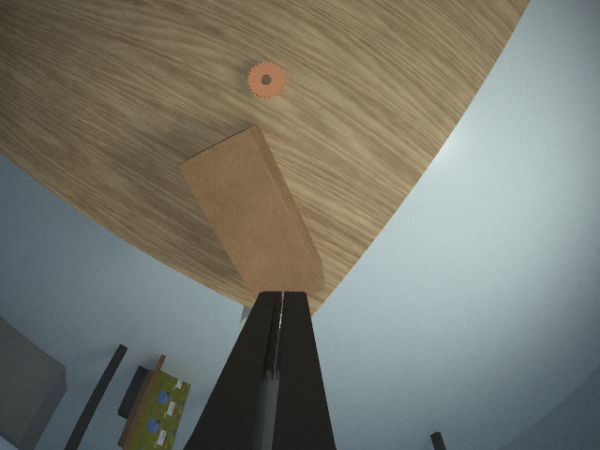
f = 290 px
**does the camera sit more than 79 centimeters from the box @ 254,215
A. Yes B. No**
B.

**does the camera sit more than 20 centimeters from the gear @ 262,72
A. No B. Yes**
B.

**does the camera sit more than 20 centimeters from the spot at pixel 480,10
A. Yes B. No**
A.

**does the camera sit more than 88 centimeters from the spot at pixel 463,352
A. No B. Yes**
B.

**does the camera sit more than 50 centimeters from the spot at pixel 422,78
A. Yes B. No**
B.

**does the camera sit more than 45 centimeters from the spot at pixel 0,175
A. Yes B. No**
A.

